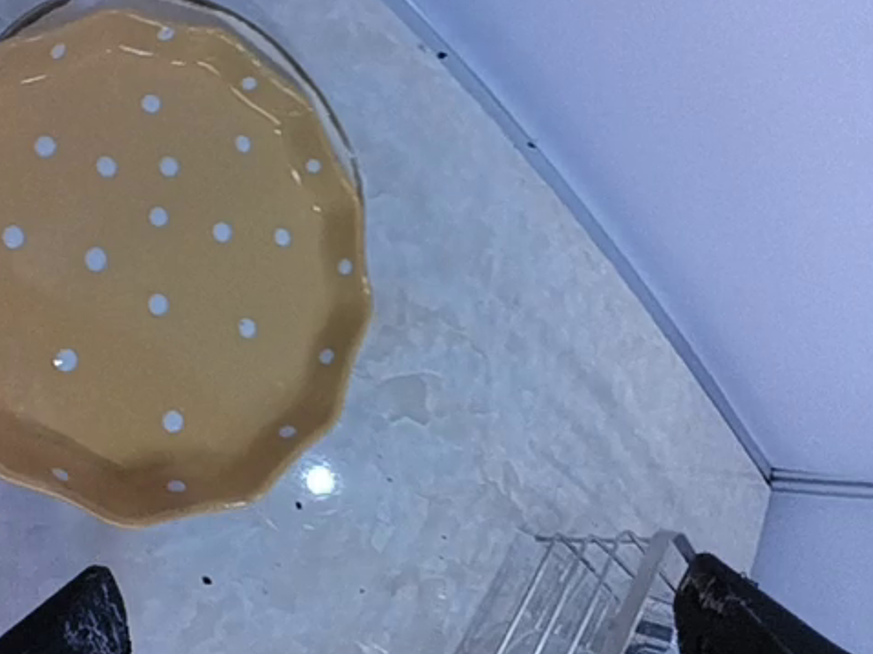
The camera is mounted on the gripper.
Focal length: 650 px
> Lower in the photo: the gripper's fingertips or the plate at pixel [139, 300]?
the gripper's fingertips
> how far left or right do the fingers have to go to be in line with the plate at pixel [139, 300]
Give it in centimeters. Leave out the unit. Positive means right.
-9.4
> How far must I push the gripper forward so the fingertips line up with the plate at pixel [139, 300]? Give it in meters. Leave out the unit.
0.140
